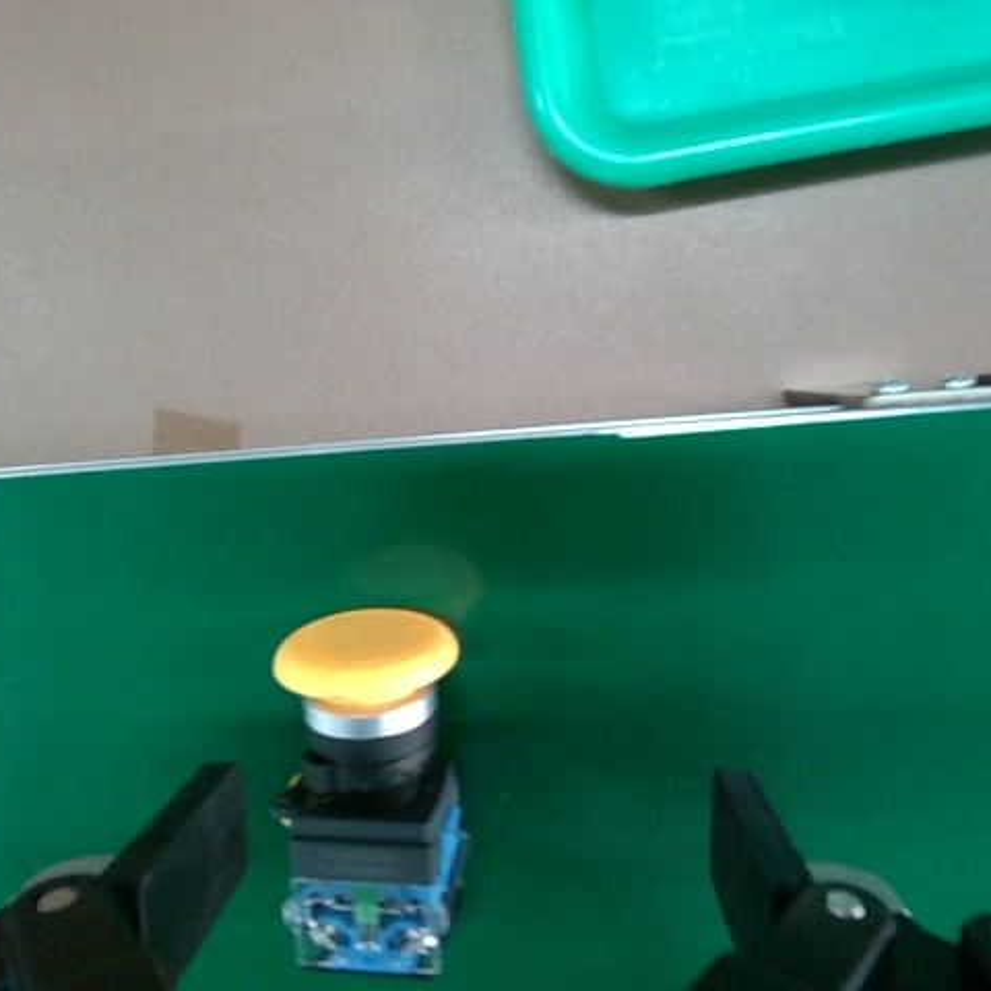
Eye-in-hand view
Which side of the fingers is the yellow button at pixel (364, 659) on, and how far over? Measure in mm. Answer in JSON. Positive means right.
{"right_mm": -26}
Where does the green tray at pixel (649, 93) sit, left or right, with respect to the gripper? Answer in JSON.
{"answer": "right"}
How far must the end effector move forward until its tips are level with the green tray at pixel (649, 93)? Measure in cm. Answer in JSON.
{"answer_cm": 8.6}
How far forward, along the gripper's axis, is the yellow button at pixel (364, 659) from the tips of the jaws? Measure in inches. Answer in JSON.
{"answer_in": 0.4}
